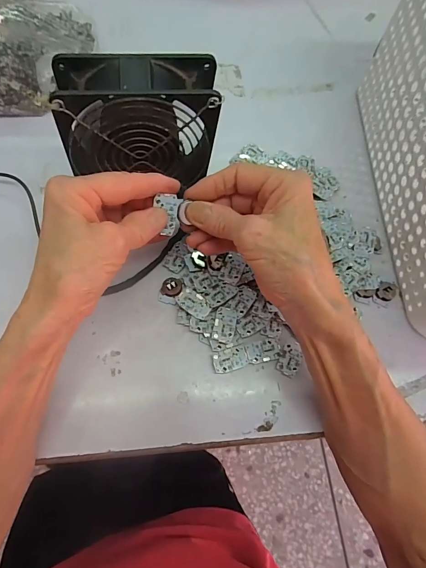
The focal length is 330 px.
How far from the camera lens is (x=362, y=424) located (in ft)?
0.79

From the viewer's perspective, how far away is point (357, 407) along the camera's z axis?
9.36 inches

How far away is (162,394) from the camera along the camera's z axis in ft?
0.87

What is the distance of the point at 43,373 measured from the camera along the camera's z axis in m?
0.20

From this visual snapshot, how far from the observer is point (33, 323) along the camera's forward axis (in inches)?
6.99

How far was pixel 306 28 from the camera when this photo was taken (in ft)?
1.54

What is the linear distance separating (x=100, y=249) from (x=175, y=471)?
400mm

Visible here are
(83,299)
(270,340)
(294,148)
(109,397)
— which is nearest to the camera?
(83,299)

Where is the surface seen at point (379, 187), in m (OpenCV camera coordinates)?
(0.166, -0.098, 0.364)

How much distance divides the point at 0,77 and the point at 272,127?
0.962 feet

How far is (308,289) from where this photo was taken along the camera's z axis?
0.21 metres

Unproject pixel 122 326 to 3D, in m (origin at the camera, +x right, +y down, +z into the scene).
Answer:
(-0.081, 0.037, 0.278)

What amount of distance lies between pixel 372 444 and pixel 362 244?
0.590 feet

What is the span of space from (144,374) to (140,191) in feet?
0.48

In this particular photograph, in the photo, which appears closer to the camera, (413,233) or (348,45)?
(413,233)

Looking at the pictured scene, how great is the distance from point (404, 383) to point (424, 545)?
0.11 meters

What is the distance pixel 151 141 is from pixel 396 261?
24.9 cm

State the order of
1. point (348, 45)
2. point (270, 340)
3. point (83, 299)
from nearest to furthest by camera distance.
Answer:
1. point (83, 299)
2. point (270, 340)
3. point (348, 45)

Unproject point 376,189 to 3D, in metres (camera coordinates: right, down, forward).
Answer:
(0.165, -0.097, 0.370)

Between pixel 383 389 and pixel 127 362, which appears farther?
pixel 127 362

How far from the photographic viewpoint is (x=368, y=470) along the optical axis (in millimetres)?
246

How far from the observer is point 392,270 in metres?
0.34

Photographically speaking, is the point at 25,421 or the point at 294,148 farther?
the point at 294,148
